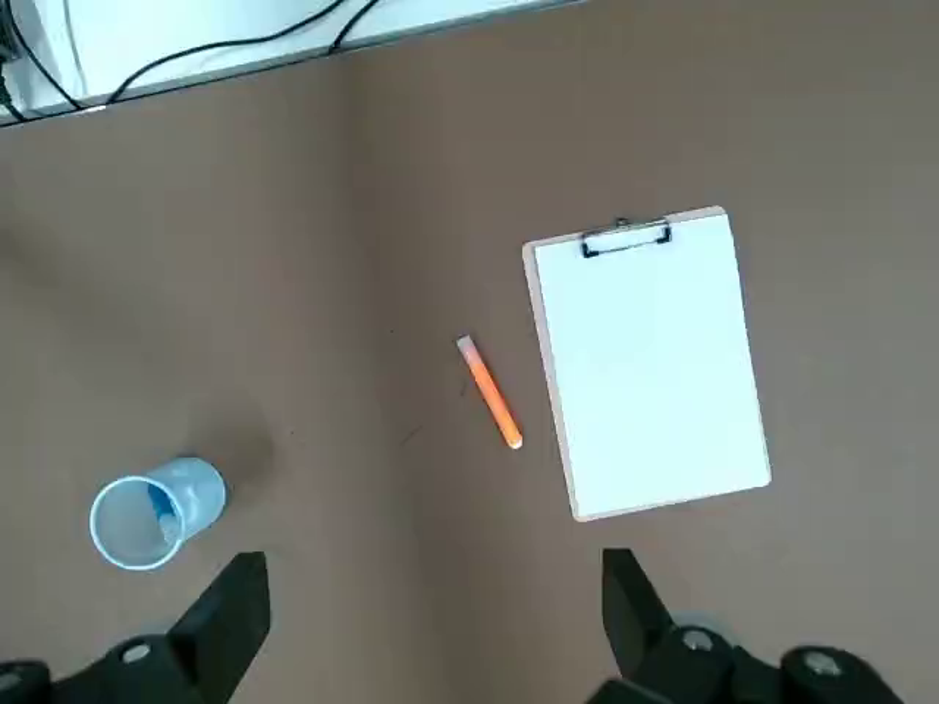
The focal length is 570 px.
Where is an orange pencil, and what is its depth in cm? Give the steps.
Location: (490, 392)
Edge pixels: (462, 338), (519, 447)
Size in pixels = sqrt((519 - 462)^2 + (447 - 338)^2) = 123 px
Real size: about 13.3 cm
Depth = focal length * real size / size in pixels = 570 * 13.3 / 123 = 61.6 cm
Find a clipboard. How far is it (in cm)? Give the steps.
Location: (646, 368)
Edge pixels: (623, 226), (676, 501)
Size in pixels = sqrt((676 - 623)^2 + (501 - 226)^2) = 280 px
Real size: about 30.3 cm
Depth = focal length * real size / size in pixels = 570 * 30.3 / 280 = 61.7 cm
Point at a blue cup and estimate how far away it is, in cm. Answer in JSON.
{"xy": [195, 495], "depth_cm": 56.6}
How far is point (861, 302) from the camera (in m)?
0.608
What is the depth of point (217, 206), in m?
0.613
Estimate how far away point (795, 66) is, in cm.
59.9
